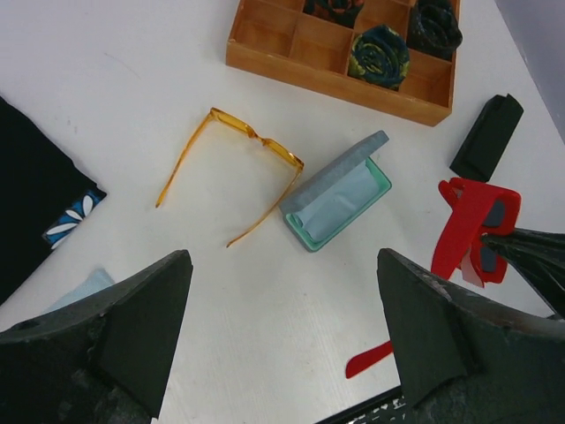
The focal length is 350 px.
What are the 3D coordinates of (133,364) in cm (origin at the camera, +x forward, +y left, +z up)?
(9.2, 4.2, -4.1)

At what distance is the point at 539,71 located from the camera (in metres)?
0.65

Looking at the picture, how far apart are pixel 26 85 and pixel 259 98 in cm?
30.7

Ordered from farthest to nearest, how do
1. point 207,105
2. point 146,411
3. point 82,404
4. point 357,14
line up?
1. point 357,14
2. point 207,105
3. point 146,411
4. point 82,404

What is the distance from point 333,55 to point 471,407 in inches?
21.96

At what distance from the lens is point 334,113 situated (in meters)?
0.53

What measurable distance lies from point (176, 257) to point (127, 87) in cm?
43.0

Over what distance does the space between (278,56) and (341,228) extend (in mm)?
253

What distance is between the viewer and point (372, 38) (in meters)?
0.51

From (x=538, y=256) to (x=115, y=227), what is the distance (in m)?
0.43

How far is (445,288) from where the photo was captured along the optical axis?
0.318ft

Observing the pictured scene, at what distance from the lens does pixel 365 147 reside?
430mm

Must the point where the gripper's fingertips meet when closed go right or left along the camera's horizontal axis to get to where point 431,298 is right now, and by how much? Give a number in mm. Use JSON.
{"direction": "right", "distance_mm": 41}

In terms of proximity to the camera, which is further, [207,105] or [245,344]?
[207,105]

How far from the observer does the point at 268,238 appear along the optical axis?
462 mm

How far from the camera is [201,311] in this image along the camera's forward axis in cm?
42.3

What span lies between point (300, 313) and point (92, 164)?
32.9cm

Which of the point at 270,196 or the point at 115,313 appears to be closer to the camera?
the point at 115,313

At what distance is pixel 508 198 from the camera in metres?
0.21

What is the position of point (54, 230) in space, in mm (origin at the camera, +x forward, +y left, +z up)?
(392, 269, -22)

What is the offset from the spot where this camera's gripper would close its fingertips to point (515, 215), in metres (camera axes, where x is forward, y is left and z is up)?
(0.081, -0.156, 0.017)

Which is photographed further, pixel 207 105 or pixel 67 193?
pixel 207 105

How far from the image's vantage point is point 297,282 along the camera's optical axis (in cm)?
45.6

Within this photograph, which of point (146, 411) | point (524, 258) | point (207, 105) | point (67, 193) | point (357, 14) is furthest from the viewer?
point (357, 14)

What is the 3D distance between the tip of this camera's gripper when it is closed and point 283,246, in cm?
31.6

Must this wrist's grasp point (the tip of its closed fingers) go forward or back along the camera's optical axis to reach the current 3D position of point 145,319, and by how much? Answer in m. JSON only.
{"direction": "back", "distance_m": 0.050}

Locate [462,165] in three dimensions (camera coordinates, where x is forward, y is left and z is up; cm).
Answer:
(52.5, -26.7, 7.0)
